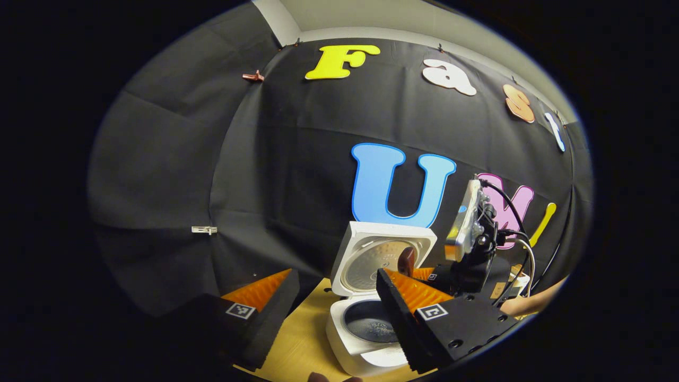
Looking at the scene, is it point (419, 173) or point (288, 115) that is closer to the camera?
point (419, 173)

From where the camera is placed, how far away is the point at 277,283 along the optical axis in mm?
107

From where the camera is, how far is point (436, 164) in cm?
44.9

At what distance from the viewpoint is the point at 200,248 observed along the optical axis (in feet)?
1.394

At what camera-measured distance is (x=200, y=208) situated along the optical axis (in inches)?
17.55

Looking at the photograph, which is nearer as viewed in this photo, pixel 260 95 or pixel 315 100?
pixel 315 100

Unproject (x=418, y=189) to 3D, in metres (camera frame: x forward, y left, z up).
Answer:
(0.476, -0.247, 0.017)

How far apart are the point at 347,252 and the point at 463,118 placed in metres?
0.602

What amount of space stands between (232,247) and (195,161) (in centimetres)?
39.0

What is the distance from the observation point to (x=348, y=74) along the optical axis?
48.7 cm

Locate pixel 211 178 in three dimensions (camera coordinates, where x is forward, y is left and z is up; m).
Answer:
(0.485, 0.456, 0.063)

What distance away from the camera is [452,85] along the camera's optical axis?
0.403 m

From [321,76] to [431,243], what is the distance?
73.7cm

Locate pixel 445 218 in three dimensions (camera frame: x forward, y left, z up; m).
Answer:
(0.465, -0.349, -0.089)

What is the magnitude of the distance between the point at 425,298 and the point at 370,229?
23.5 cm

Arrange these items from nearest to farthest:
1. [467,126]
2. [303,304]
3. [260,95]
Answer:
1. [467,126]
2. [303,304]
3. [260,95]

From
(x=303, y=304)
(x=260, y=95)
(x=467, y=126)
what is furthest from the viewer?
(x=260, y=95)

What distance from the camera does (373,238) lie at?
0.313m

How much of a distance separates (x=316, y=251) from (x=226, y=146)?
0.578 meters

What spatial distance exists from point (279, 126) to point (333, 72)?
323mm

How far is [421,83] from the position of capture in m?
0.436

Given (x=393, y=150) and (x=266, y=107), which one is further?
(x=266, y=107)

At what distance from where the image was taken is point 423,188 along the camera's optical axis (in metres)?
0.472
